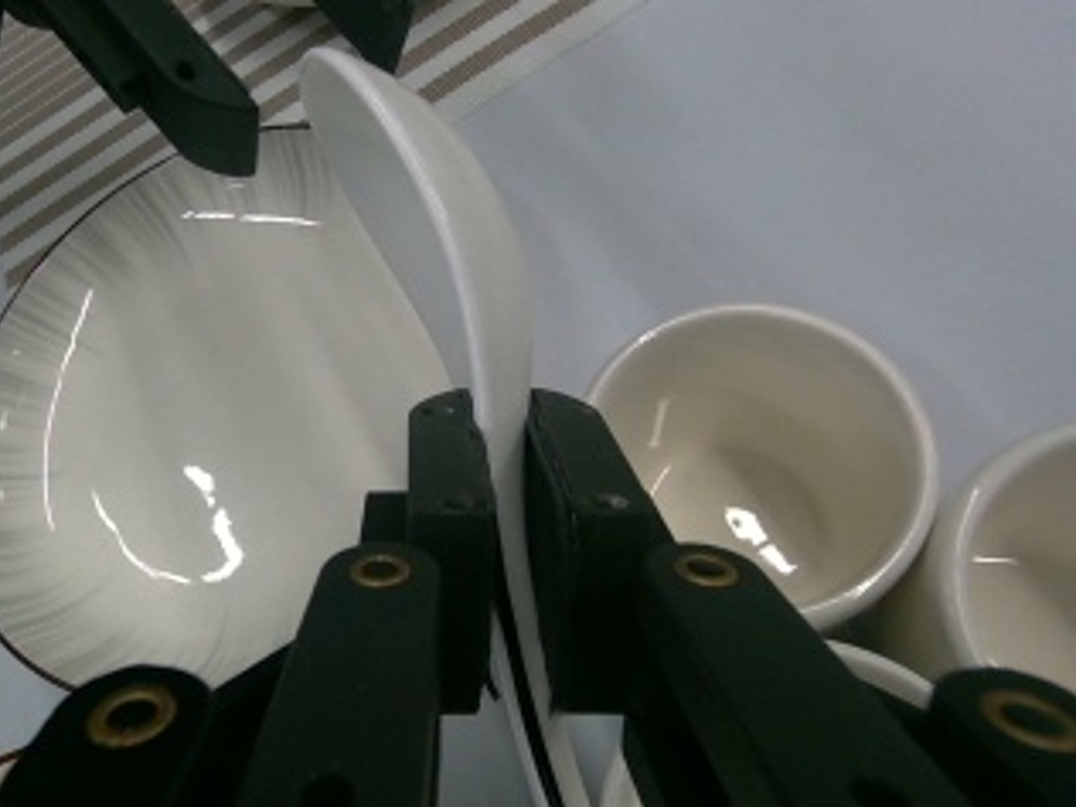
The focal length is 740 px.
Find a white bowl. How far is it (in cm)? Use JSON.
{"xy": [761, 413], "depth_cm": 16.9}
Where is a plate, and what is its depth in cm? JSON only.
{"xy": [212, 366], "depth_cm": 25.2}
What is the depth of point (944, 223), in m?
0.207
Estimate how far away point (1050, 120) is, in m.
0.210
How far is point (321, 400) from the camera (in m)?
0.232
